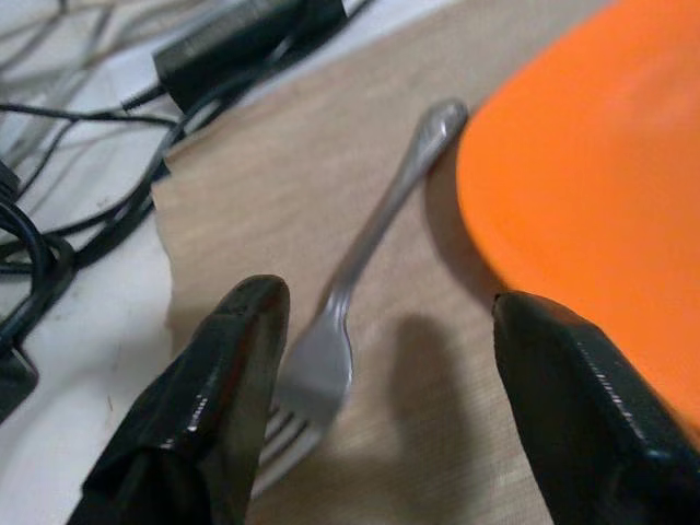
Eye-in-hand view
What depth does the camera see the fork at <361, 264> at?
Estimated at 16.2 cm.
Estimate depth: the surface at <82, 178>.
Approximately 28.7 cm.
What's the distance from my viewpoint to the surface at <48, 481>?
About 16.1 cm from the camera.
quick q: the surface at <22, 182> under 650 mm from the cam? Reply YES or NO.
YES
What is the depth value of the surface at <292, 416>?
Estimated at 13.3 cm.
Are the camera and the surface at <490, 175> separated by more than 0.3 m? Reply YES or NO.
NO
